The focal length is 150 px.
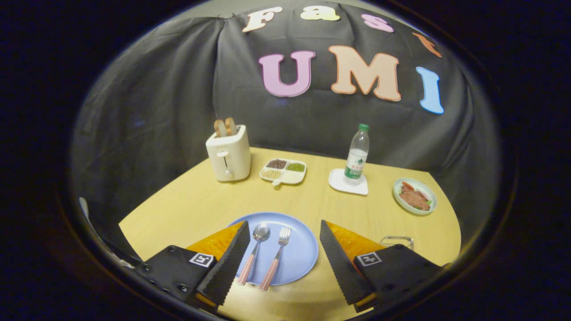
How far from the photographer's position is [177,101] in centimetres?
60.3

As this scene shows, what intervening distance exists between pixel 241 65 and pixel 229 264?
0.959 metres

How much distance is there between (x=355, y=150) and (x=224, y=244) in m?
0.448

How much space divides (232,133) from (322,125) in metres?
0.436

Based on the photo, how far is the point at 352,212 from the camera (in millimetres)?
375

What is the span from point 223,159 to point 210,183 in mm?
129

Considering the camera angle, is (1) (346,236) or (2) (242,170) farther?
(2) (242,170)

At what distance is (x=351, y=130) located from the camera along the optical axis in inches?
25.96

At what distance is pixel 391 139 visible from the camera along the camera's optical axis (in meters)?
0.602

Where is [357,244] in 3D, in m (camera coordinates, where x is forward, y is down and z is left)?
(0.089, 0.070, -0.054)

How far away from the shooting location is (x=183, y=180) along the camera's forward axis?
495 mm

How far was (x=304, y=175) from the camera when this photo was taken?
1.791 ft

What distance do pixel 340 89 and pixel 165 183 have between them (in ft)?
3.987

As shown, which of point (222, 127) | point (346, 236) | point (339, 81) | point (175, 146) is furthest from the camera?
point (175, 146)

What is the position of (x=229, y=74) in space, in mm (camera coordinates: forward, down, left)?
(663, -643, 360)

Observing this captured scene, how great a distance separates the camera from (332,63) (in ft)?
1.665

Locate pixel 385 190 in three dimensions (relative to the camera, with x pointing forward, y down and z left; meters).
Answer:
(0.447, 0.101, -0.357)

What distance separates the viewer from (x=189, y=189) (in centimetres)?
45.0

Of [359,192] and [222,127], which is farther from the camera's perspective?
[222,127]

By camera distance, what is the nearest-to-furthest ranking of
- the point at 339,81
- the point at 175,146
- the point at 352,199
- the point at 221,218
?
the point at 221,218 < the point at 352,199 < the point at 339,81 < the point at 175,146

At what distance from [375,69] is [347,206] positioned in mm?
711

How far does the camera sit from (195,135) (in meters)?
0.804
